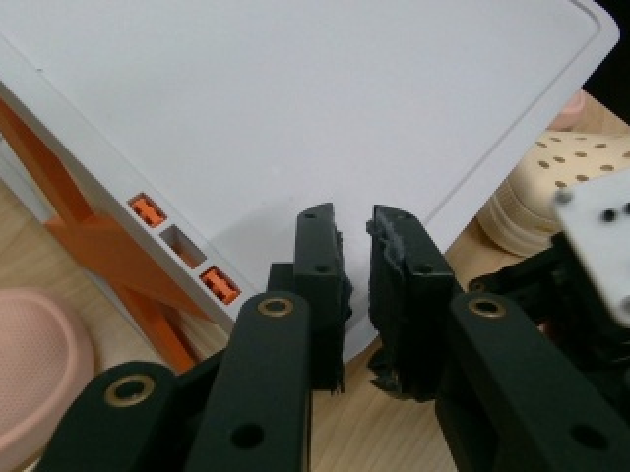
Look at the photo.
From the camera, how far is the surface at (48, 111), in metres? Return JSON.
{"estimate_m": 0.111}
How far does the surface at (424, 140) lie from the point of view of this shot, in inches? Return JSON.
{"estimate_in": 5.7}
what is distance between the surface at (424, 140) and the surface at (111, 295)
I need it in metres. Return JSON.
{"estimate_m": 0.202}
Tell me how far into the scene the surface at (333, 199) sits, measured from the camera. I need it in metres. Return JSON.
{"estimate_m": 0.112}
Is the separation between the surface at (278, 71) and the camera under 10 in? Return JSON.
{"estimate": true}
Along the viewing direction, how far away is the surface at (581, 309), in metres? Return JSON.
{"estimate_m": 0.185}
